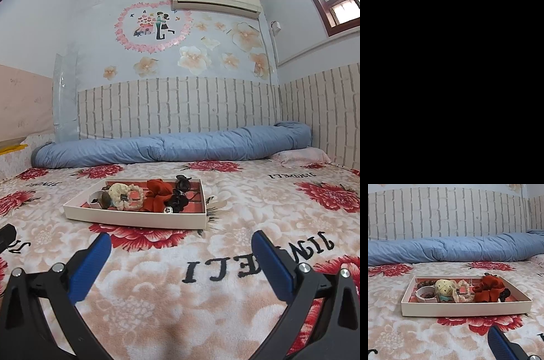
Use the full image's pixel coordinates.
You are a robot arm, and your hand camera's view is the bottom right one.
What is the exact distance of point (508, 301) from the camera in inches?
17.08

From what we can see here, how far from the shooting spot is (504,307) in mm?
348

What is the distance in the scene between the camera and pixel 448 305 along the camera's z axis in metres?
0.328

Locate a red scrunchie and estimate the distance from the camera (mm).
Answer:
(489, 288), 399 mm

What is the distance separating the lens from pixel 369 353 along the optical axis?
19.6 cm

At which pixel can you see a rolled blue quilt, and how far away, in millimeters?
[431, 251], 943 millimeters

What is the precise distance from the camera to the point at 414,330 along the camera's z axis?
28.1cm

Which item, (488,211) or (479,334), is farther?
(488,211)

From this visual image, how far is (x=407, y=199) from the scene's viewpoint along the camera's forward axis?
121.6cm

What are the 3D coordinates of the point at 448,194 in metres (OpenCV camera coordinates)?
(-0.040, -0.715, 1.290)

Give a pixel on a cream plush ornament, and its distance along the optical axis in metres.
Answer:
[444, 289], 0.425 metres

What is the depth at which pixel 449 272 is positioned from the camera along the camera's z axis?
731 mm

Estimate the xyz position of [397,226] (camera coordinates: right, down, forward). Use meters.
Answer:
(-0.504, -0.416, 1.254)

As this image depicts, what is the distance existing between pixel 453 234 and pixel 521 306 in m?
1.133

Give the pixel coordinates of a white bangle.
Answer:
(425,294)

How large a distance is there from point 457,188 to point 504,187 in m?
0.527

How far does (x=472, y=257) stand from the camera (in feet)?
3.265

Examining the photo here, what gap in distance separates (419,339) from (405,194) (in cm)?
131.3

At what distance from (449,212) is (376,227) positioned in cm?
67.9

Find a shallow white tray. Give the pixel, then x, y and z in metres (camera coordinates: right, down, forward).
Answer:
(463, 310), at (0.019, 0.084, 0.335)

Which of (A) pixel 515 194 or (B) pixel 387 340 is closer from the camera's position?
(B) pixel 387 340

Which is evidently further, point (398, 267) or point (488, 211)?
point (488, 211)
